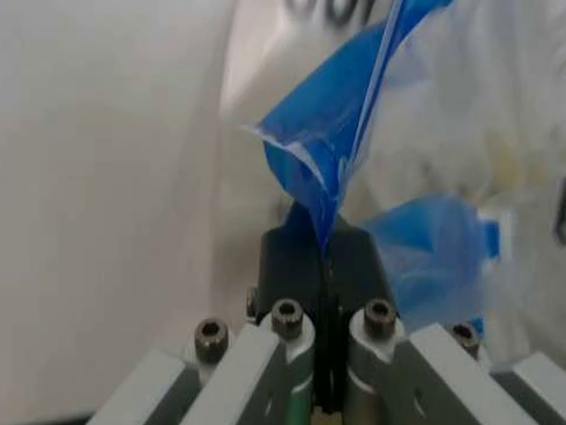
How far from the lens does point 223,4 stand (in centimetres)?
30.4

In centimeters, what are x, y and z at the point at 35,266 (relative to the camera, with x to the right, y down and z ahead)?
(-24.1, 3.9, 35.9)

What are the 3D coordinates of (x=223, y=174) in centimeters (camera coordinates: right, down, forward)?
(-5.0, -2.3, 31.4)

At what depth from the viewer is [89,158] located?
328mm

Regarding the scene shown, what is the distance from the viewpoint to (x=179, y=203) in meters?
0.372

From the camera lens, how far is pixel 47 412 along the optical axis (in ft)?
1.472

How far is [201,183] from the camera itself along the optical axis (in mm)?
367

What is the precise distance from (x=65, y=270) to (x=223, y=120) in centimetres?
20.9

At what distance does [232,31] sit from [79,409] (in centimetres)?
39.9

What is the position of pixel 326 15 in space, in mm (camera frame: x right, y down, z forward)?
(32, -110, 283)

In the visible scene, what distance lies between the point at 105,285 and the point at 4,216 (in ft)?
0.341

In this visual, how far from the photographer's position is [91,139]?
0.321m

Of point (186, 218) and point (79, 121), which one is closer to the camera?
point (79, 121)

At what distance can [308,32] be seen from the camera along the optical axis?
28.5 centimetres

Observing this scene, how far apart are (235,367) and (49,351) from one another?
428 millimetres

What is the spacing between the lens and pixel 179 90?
0.324m

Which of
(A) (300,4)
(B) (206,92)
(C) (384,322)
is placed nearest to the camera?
(C) (384,322)

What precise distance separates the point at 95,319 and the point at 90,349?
0.122 feet

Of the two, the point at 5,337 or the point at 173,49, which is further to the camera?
the point at 5,337

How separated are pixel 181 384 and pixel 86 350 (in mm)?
413

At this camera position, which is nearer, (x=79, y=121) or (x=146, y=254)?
(x=79, y=121)

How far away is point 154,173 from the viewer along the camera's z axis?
13.83 inches

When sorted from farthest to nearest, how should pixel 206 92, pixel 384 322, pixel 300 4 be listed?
1. pixel 206 92
2. pixel 300 4
3. pixel 384 322
